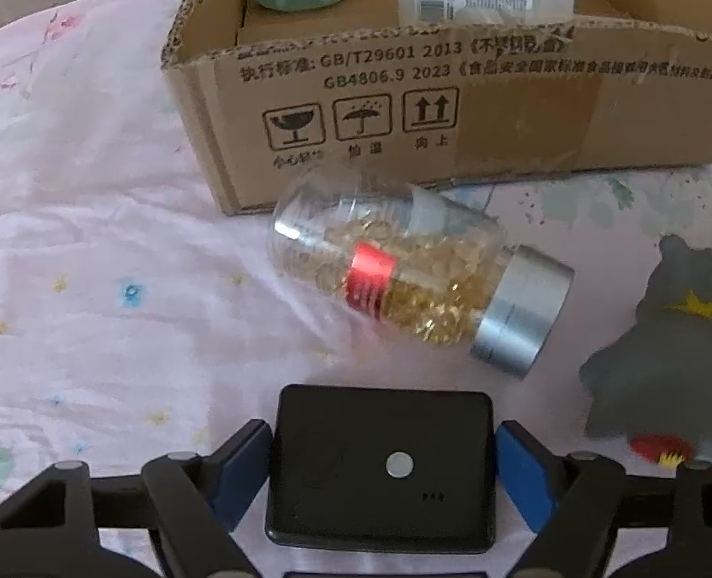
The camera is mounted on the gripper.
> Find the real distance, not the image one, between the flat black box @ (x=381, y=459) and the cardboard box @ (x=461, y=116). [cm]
Somewhere around 12.1 cm.
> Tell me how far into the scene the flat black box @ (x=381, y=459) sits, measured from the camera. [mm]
The camera is 138 mm from the flat black box @ (x=381, y=459).
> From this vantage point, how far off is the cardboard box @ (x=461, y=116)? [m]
It's 0.179 m away.
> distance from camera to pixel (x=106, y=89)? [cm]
About 26.8 cm.
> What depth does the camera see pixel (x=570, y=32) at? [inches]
Looks like 5.9 in.
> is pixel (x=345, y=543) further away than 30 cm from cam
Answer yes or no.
No
